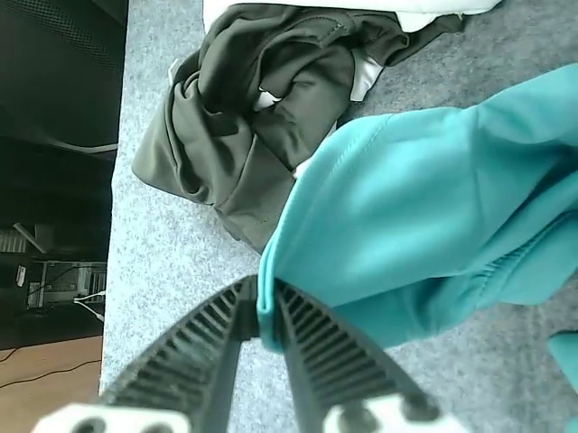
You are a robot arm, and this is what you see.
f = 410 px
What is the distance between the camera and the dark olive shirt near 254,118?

11.9 in.

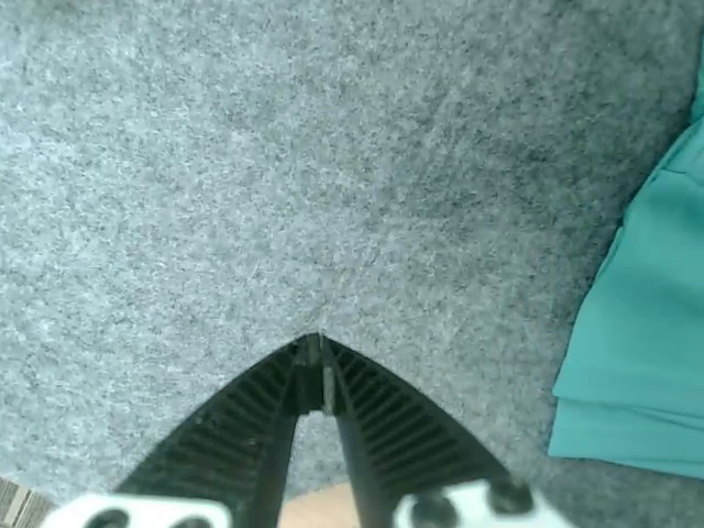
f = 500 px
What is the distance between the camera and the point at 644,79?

7.0 in.

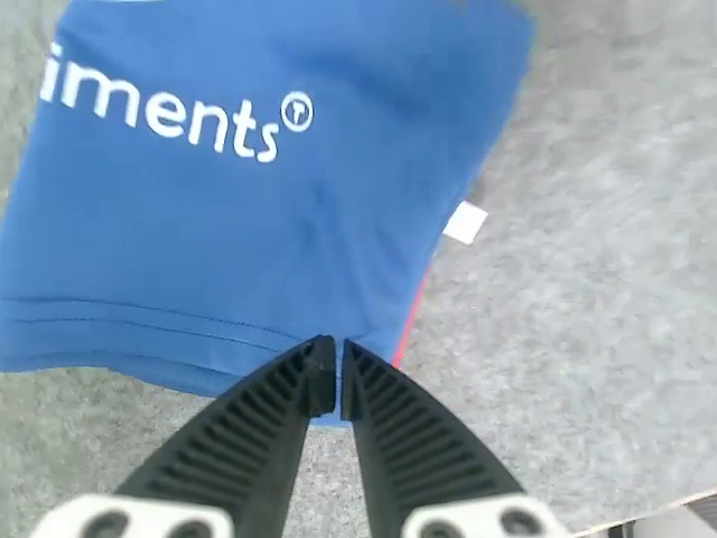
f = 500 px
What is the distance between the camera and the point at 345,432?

9.8 in.

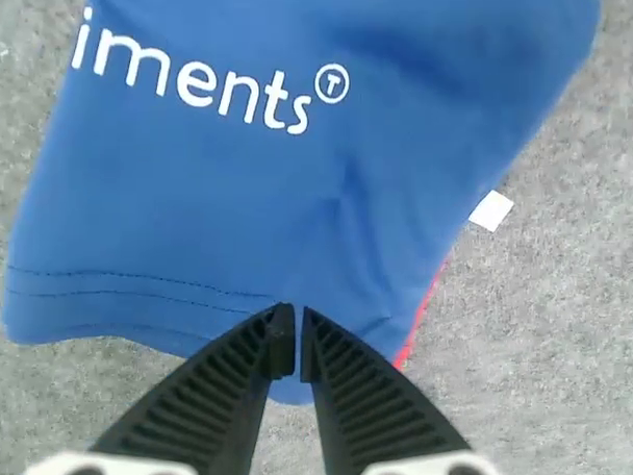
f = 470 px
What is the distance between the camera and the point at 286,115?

6.2 in.

